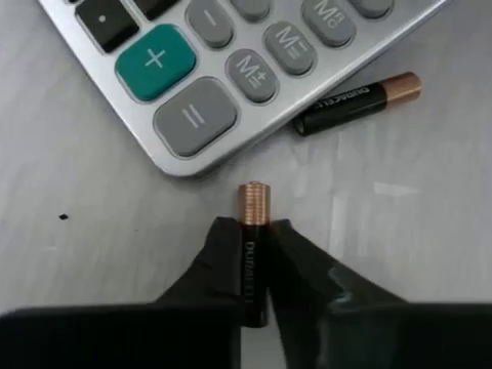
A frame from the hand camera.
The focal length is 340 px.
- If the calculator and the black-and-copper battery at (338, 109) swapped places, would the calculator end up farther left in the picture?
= no
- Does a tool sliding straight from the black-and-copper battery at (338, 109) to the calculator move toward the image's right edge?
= no
